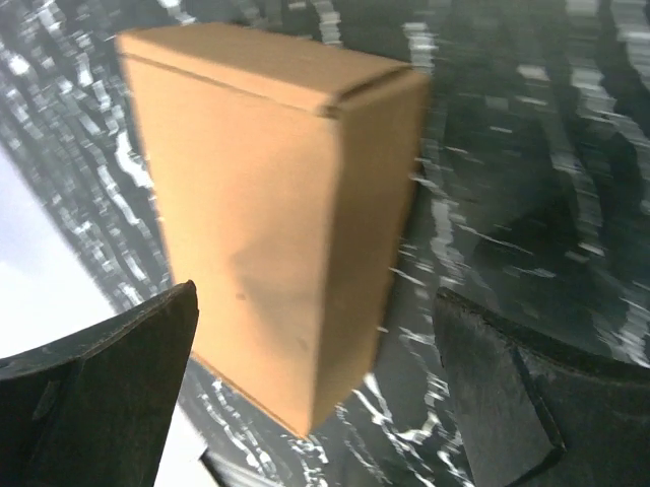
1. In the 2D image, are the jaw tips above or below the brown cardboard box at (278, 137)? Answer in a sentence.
In the 2D image, the jaw tips are below the brown cardboard box at (278, 137).
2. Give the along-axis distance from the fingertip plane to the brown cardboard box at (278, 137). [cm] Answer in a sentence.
That'd be 1.6 cm.
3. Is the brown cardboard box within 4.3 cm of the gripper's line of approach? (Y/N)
N
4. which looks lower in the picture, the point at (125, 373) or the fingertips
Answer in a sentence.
The point at (125, 373) is lower in the picture.
